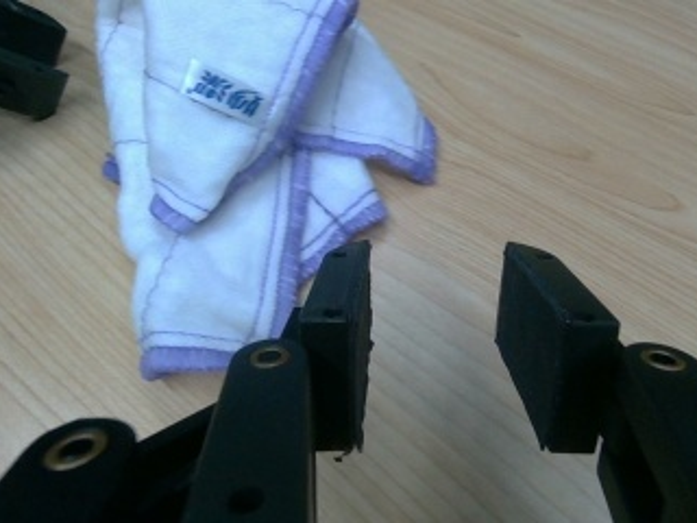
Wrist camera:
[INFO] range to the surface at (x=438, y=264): 175 millimeters
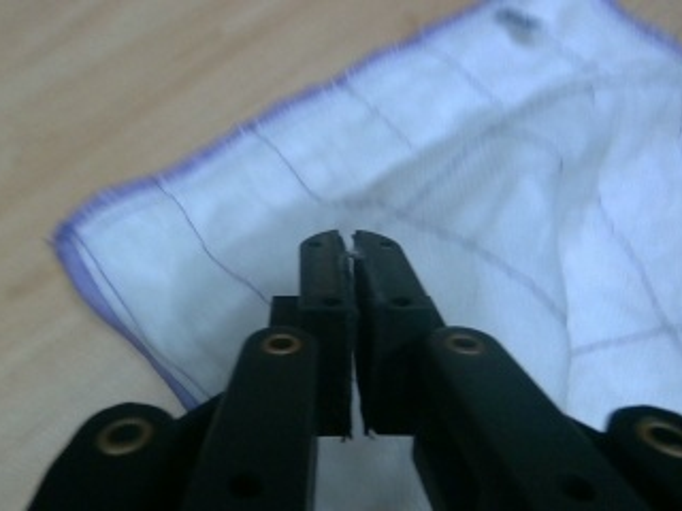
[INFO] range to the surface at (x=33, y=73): 206 millimeters
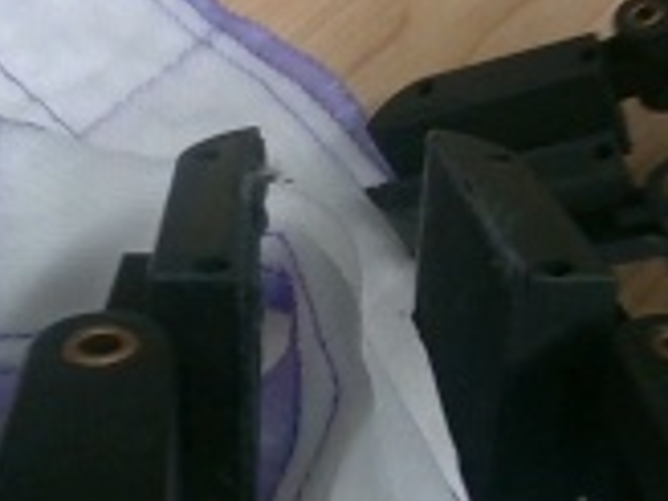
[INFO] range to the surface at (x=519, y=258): 77 millimeters
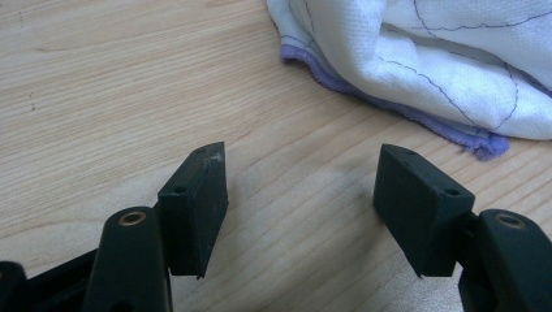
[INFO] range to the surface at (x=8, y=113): 125 millimeters
